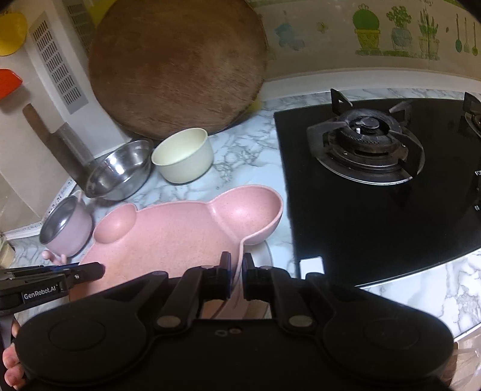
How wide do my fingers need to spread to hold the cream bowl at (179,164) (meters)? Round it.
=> 0.10 meters
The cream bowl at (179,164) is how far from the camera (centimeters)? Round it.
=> 35 centimeters
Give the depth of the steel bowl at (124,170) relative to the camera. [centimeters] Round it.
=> 48 centimeters
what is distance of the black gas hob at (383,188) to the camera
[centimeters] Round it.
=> 26 centimeters
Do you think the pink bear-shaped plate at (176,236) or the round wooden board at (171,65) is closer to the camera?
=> The pink bear-shaped plate
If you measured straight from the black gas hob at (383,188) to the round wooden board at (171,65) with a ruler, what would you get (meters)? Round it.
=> 0.42 meters
